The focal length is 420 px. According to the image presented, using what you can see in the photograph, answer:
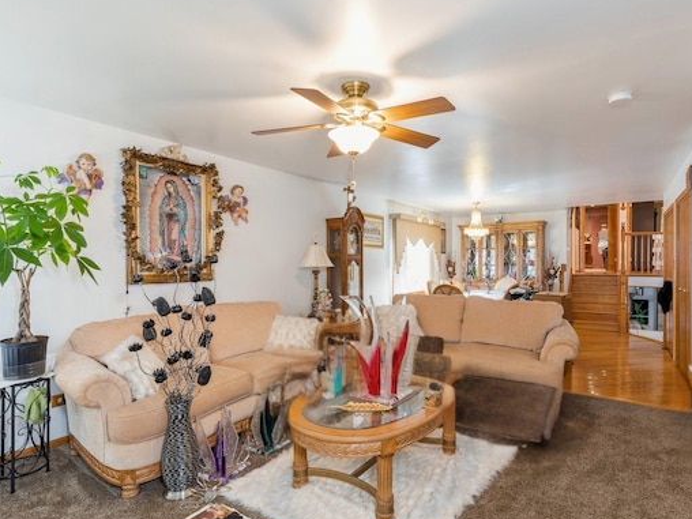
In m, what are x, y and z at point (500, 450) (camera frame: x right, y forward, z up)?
(1.00, 2.74, -1.23)

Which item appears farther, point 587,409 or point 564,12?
point 587,409

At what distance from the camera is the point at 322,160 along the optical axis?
4219mm

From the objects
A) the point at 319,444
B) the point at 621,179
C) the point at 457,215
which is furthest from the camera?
the point at 457,215

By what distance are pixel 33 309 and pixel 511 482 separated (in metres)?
3.17

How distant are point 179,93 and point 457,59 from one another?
1615mm

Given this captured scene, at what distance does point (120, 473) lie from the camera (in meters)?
2.29

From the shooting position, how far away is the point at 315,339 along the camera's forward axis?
379 cm

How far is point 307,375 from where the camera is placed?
3.06m

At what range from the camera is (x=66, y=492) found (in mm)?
2341

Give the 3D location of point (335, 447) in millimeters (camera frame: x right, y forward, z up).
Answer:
(-49, 2035, -901)

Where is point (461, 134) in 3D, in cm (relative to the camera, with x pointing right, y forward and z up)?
(89, 328, 97)

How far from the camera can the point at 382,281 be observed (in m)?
6.55

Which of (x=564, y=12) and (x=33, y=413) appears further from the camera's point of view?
(x=33, y=413)

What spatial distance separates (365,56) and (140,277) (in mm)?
2459

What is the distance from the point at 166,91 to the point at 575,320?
788 cm

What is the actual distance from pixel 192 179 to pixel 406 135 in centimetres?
212

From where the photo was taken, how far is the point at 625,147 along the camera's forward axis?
12.2ft

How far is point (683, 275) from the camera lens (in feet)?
14.7

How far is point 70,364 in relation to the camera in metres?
2.45

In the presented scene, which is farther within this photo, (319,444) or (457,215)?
(457,215)

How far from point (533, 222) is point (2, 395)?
8.05 metres

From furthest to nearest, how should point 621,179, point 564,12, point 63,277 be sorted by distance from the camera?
point 621,179 > point 63,277 > point 564,12
